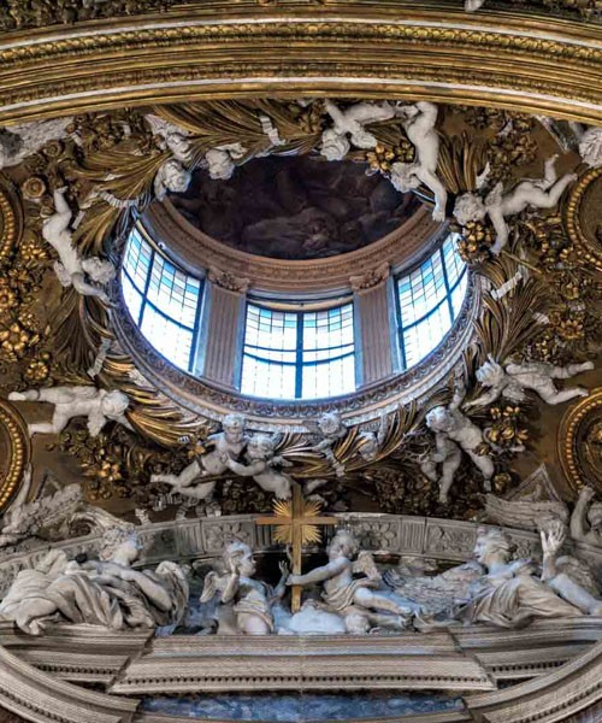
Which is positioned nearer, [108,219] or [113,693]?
[113,693]

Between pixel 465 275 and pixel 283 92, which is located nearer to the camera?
pixel 283 92

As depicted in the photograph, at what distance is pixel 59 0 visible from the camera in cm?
1153

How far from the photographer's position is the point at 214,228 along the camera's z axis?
19219mm

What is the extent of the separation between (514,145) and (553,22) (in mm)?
1625

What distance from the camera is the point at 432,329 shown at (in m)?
16.7

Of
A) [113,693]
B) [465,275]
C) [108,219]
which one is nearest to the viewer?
[113,693]

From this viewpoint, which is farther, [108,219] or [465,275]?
[465,275]

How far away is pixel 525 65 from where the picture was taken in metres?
11.6

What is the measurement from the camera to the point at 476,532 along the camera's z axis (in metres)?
14.4

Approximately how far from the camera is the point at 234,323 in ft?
58.6

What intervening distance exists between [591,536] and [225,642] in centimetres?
448

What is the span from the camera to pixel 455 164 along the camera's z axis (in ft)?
42.3

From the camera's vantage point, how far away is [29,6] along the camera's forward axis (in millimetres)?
11516

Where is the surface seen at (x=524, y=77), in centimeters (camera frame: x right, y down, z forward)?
(210, -267, 1160)

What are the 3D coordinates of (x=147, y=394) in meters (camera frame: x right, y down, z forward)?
(-1.84, 0.40, 14.73)

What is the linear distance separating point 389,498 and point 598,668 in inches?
182

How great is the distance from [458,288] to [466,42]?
5.46 meters

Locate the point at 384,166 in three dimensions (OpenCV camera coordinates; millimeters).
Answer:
(884, -2055, 13023)

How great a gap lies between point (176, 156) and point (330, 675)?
18.2ft

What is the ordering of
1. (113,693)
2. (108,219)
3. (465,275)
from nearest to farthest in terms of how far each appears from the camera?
(113,693) → (108,219) → (465,275)

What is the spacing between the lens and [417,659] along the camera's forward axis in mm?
11672

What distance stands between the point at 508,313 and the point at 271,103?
3651mm
